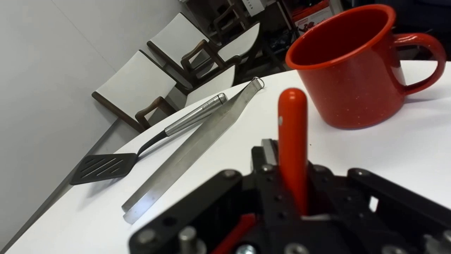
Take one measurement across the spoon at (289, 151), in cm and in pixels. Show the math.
True span ≈ 1.3 cm
Opposite edges: (278, 151), (307, 151)
Span in pixels = 307 − 278 = 29 px
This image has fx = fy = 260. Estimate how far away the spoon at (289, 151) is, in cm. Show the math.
Distance from the camera = focal length × true span / span in pixels = 260 × 1.3 / 29 = 11.7 cm
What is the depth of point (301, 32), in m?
2.205
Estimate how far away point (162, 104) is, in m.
1.184
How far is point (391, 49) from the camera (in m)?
0.202
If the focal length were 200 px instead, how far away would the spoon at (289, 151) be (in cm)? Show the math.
Distance from the camera = focal length × true span / span in pixels = 200 × 1.3 / 29 = 9.0 cm
